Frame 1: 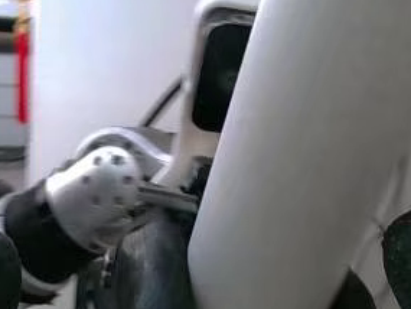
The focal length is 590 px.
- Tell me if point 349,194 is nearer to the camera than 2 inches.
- No.
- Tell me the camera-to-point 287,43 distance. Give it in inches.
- 4.2 inches.
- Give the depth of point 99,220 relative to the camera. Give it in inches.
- 12.1 inches.
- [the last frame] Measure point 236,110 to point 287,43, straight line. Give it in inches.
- 0.8 inches.
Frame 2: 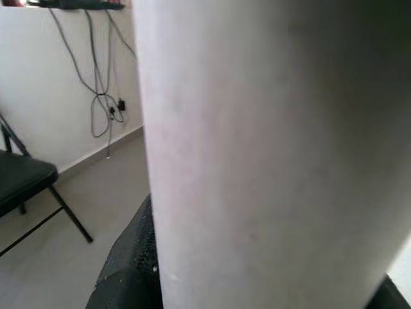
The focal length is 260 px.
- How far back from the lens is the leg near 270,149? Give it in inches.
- 1.6 inches.
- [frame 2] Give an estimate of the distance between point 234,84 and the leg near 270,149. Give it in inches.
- 0.4 inches.
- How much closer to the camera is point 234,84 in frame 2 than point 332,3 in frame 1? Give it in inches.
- 2.5 inches.
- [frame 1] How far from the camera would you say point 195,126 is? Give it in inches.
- 8.9 inches.
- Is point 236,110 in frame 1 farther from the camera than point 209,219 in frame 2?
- Yes.
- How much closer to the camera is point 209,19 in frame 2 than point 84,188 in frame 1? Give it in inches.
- 10.6 inches.
